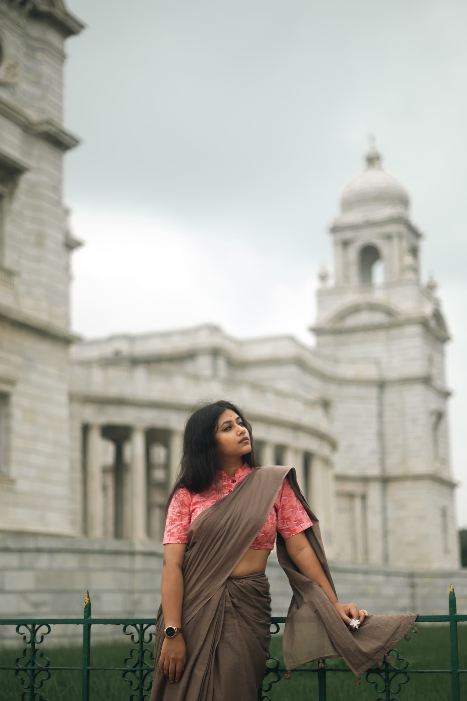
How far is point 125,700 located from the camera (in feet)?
32.9

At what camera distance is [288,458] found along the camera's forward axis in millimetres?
40500

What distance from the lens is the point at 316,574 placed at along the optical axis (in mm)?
5895

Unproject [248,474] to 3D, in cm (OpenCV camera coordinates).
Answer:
(9, 77, 606)

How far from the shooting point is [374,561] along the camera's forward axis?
58.3m

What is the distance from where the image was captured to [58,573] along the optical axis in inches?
689

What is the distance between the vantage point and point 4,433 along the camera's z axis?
78.4 ft

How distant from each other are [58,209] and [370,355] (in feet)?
122

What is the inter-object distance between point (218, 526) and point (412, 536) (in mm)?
54419

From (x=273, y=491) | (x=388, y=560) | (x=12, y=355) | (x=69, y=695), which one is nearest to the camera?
(x=273, y=491)

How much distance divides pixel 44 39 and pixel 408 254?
4010 centimetres

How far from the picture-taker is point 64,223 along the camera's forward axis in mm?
27153

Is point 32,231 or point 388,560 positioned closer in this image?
point 32,231

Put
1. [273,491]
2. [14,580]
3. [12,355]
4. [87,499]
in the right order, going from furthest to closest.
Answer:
[87,499]
[12,355]
[14,580]
[273,491]

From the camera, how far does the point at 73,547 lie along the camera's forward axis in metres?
17.9

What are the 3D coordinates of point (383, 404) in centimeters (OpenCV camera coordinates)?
(922, 336, 5990)

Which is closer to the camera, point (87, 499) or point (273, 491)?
point (273, 491)

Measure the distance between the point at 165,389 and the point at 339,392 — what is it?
24.9 metres

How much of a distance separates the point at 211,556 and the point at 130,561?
45.7ft

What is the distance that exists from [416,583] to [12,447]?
14.5m

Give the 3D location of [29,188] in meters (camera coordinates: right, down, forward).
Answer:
(-5.48, -4.35, 25.99)

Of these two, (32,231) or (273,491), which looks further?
(32,231)

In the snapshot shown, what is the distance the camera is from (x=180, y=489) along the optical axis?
239 inches
